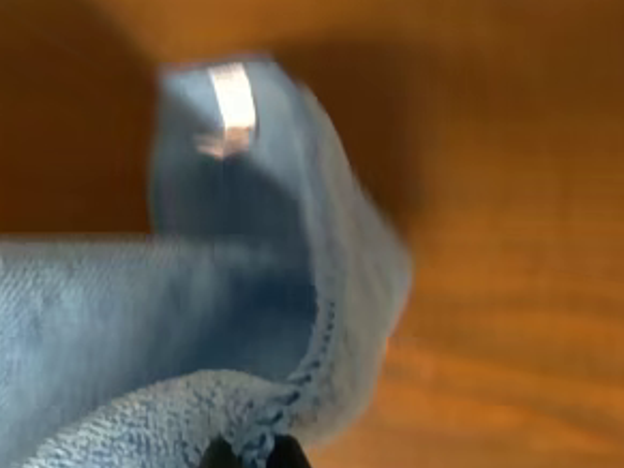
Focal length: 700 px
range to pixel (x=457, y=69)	0.293 metres.
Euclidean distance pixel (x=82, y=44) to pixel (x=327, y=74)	0.109 metres.
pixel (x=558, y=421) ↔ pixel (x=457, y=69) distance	0.145 metres.
